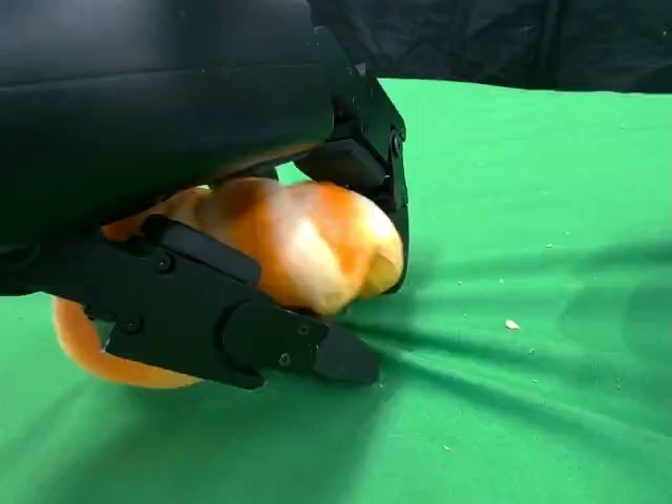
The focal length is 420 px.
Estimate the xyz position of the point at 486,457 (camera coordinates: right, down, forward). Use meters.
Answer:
(0.037, 0.053, 0.106)

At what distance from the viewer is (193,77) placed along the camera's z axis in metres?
0.06

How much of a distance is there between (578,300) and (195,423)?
13.5cm

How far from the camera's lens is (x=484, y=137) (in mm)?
278

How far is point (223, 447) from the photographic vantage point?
11.6 cm

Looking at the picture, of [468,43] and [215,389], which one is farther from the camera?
[468,43]

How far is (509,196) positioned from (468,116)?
0.433ft

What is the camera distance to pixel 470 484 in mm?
101

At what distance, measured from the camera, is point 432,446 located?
0.11 metres

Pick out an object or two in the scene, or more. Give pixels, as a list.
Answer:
- roll (303, 246)

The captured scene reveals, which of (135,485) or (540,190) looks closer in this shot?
(135,485)

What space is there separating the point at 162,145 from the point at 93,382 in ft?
0.37

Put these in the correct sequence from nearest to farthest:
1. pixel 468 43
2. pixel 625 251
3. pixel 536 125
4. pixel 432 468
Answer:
pixel 432 468 < pixel 625 251 < pixel 536 125 < pixel 468 43

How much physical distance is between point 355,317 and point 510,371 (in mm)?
55

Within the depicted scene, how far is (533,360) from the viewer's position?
0.13 meters

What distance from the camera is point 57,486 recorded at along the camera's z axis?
0.365 feet

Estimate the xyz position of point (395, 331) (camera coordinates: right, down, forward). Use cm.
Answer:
(1.9, 2.7, 14.5)

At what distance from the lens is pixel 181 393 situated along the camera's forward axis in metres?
0.13
